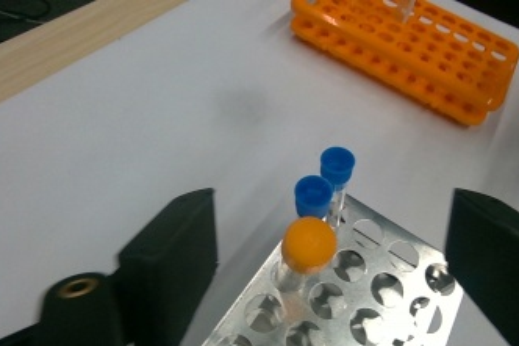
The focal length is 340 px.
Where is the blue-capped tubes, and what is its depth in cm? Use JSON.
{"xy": [324, 183], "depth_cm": 14.7}
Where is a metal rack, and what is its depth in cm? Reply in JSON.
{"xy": [346, 329], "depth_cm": 16.7}
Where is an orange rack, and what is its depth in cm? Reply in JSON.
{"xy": [407, 50], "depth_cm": 35.6}
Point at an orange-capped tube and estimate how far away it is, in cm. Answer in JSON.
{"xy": [308, 243], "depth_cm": 13.0}
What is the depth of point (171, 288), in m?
0.068
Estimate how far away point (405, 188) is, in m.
0.312
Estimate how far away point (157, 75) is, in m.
0.335
